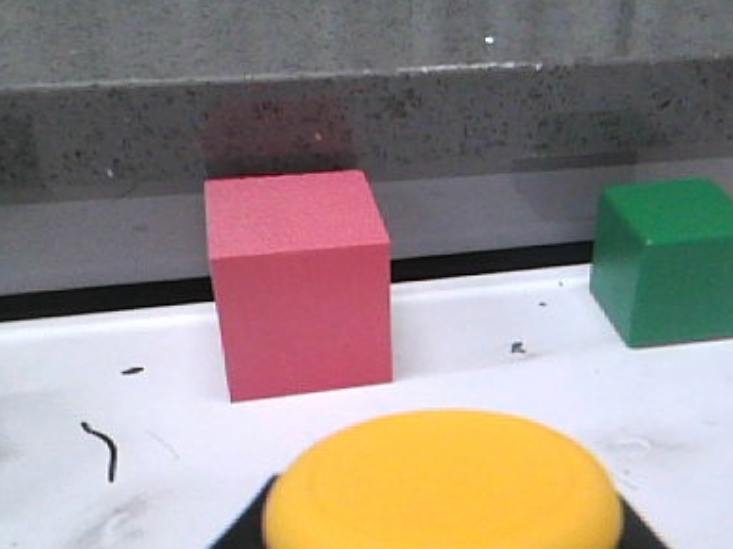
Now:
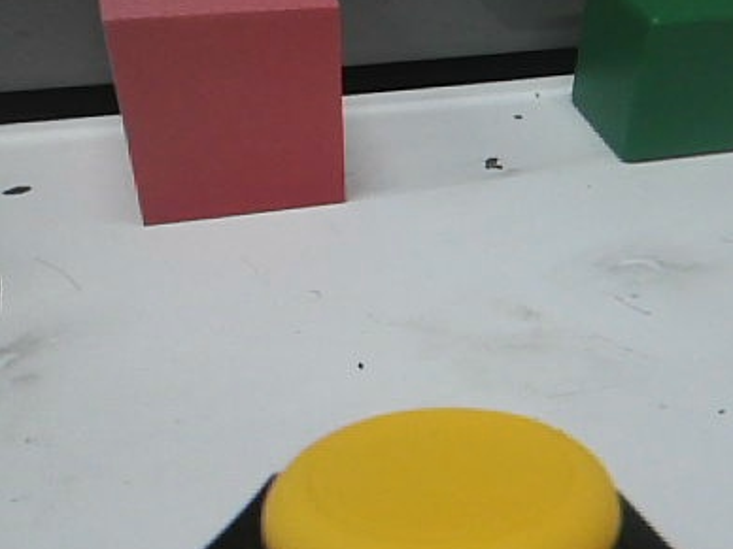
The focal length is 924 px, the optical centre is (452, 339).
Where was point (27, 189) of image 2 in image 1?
[140, 370]
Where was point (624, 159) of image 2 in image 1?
[629, 345]
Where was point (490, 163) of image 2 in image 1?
[515, 347]
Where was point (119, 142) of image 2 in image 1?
[215, 329]
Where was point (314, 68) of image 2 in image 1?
[369, 286]
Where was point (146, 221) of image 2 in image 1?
[232, 399]
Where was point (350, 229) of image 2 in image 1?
[394, 407]
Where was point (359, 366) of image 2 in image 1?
hidden
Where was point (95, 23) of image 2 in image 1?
[200, 233]
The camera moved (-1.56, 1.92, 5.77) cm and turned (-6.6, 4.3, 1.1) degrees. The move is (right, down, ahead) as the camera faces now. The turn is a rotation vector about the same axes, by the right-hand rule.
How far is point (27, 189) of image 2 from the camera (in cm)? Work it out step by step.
Same point in image 1: (140, 370)
Lens distortion: small
Corrected for the turn = (140, 370) rotated by (6.6, -4.3, -1.1) degrees = (59, 270)
Parallax in y = 270 - 189 = 81 px
Pixels from centre = 270 - 339 = -69 px
Depth = (focal length × move down - pixels from centre × move ahead) / parallax = (924 × 1.92 - (-69) × 5.77) / 81 = (1774.08 - (-398.13)) / 81 = 2172.21 / 81 = 26.8 cm
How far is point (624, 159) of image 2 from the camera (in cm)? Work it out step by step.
Same point in image 1: (629, 345)
Lens distortion: small
Corrected for the turn = (629, 345) rotated by (6.6, -4.3, -1.1) degrees = (558, 236)
Parallax in y = 236 - 159 = 77 px
Pixels from centre = 236 - 339 = -103 px
Depth = (focal length × move down - pixels from centre × move ahead) / parallax = (924 × 1.92 - (-103) × 5.77) / 77 = (1774.08 - (-594.31)) / 77 = 2368.39 / 77 = 30.8 cm
